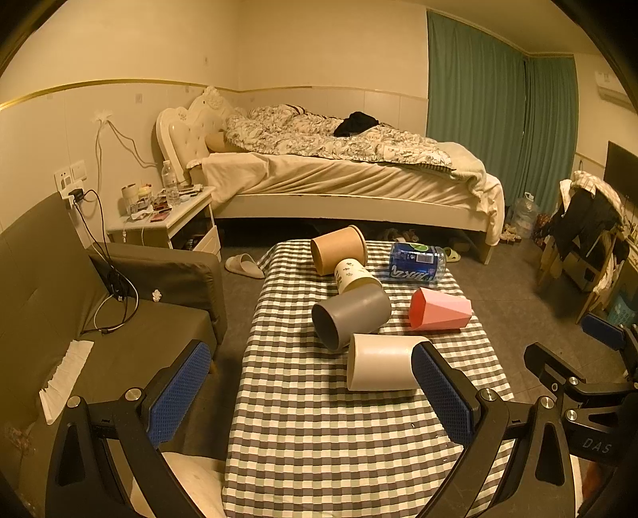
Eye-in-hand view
What depth does the camera see the pink faceted cup at [441, 311] at?
13 inches

How much greater is the camera distance to the bed at [339, 175] than to the nightstand at [164, 223]?
16 inches

Could you estimate how far the grey cup at [351, 315] is from the camera?
12 inches

quick check: the tan cup at [339, 249] or the small patterned paper cup at [355, 275] closer to cam?
the small patterned paper cup

Looking at this photo, what's the depth of the spot at [365, 386]?
10 inches

